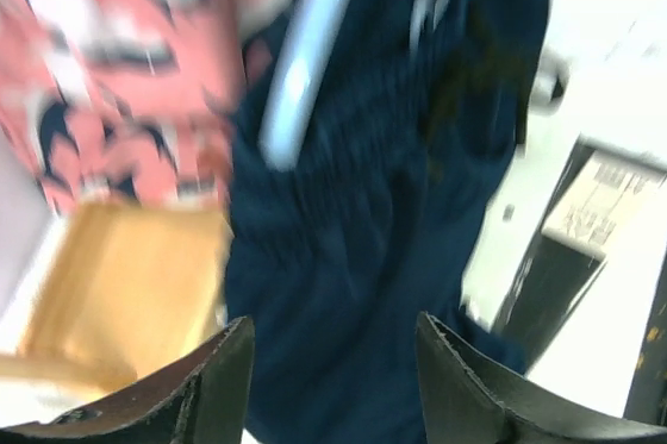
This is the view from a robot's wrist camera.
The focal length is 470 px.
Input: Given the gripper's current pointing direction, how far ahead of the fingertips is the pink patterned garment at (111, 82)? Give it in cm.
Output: Approx. 26.2 centimetres.
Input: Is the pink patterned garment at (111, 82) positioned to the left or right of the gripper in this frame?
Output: Left.
